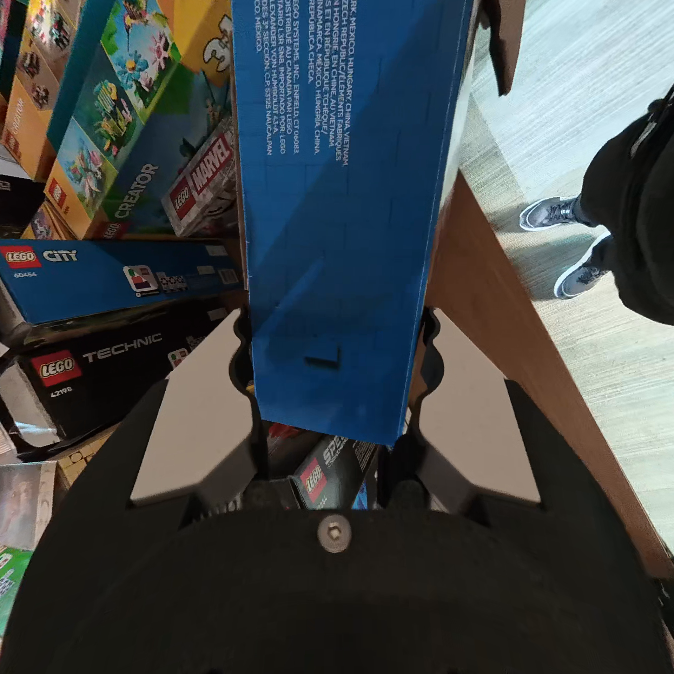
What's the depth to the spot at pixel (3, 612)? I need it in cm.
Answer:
23.6 cm.
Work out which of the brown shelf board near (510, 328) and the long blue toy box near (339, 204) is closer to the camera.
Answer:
The long blue toy box.
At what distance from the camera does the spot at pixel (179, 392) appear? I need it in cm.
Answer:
8.3 cm.
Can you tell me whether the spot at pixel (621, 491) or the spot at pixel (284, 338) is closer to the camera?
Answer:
The spot at pixel (284, 338).
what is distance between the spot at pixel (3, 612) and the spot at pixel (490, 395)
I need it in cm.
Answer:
41.7 cm.
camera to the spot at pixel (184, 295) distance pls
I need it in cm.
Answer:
35.7 cm.
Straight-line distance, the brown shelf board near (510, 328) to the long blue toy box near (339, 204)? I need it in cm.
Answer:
30.6 cm.
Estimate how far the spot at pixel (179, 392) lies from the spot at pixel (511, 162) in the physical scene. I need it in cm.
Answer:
155.9 cm.
